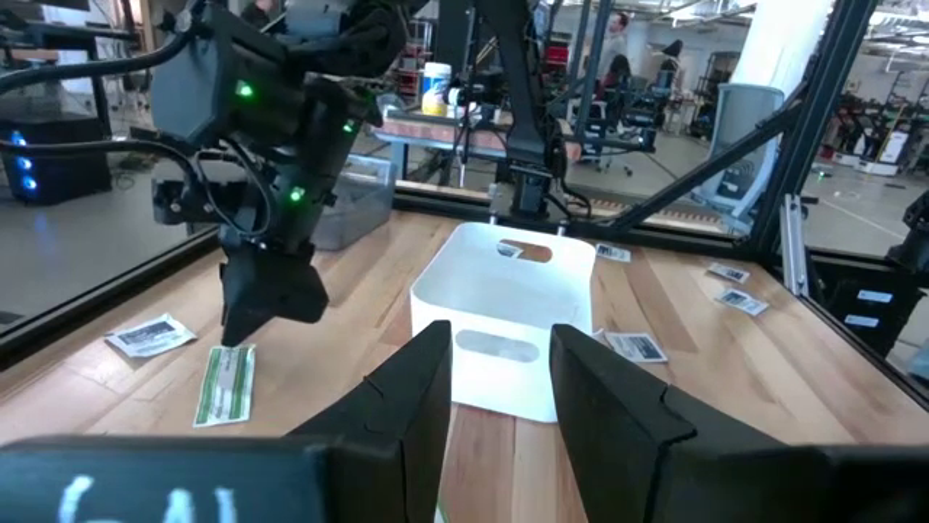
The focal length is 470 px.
Input: If this photo were printed on thin paper and viewed from the front, which side would the green strip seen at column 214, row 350 be on, right or left? Return JSON.
Output: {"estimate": "left"}
Input: If the gripper sweeps from the far left of the camera view to the far right, does it pass the green strip after or before passing its current position? Return JSON.
Output: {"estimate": "before"}
Input: Assuming grippers parked at each side edge of the image and the closer one picks things up, will the right gripper pick up the narrow green-striped strip packet seen at column 224, row 406? Return JSON.
Output: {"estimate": "no"}
